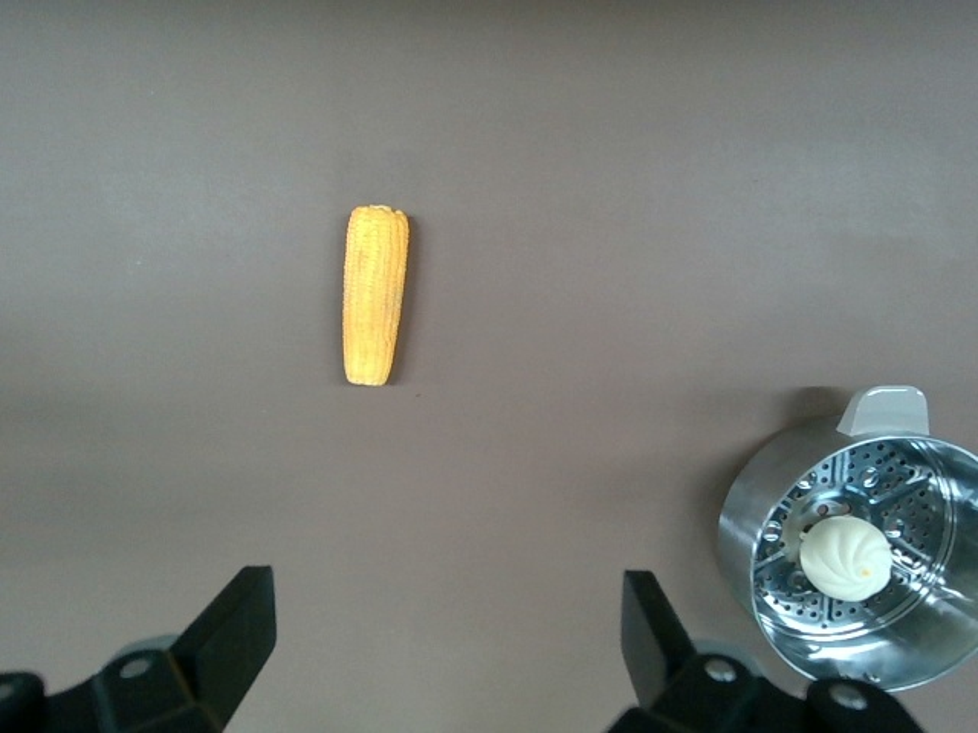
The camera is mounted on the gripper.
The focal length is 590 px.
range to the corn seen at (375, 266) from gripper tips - 37 centimetres
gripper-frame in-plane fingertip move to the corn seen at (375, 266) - 8 centimetres to the left / 11 centimetres up
